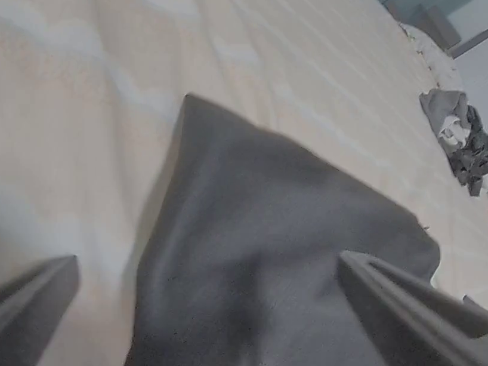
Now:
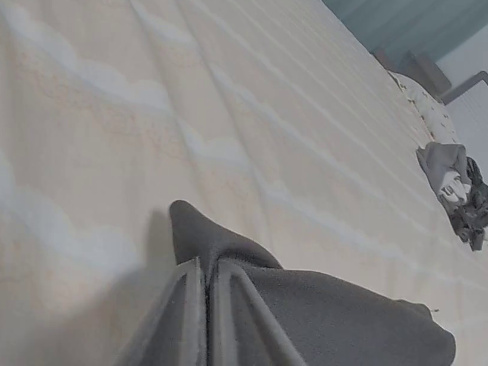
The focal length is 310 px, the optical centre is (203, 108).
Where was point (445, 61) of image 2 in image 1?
[455, 15]
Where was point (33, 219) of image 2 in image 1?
[114, 73]
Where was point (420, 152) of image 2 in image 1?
[423, 97]
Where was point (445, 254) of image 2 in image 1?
[439, 186]
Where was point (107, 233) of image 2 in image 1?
[163, 89]
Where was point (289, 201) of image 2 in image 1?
[294, 101]
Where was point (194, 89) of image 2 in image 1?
[217, 7]
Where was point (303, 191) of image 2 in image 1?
[306, 97]
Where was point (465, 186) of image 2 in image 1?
[464, 131]
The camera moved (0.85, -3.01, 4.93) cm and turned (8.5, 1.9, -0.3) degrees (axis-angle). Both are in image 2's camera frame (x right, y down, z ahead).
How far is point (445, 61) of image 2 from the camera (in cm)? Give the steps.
Match in image 1: (455, 15)
Lens distortion: too large to triangulate
Depth ≈ 163.8 cm
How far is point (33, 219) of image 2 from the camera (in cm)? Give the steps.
Match in image 1: (114, 73)
Lens distortion: too large to triangulate
Depth ≈ 8.6 cm
